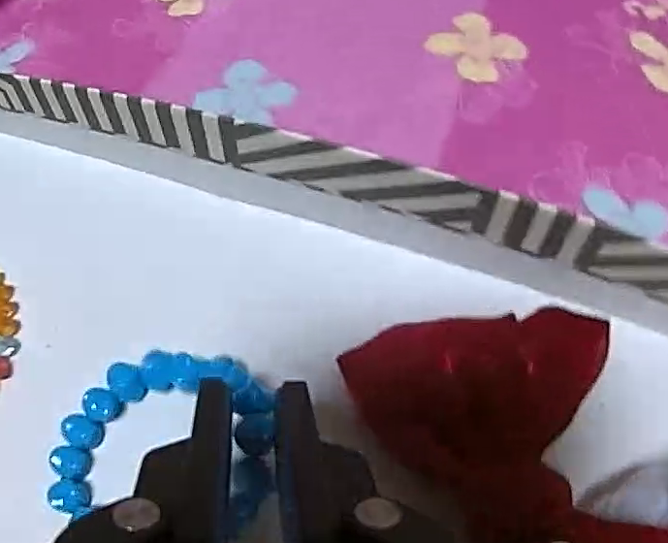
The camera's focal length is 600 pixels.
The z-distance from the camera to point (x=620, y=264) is 14.3 cm.
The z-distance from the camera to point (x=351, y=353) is 15.5 cm.
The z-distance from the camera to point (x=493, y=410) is 13.1 cm.
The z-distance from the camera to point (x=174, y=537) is 7.7 cm.
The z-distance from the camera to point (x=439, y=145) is 19.9 cm.
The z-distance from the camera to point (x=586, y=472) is 14.3 cm.
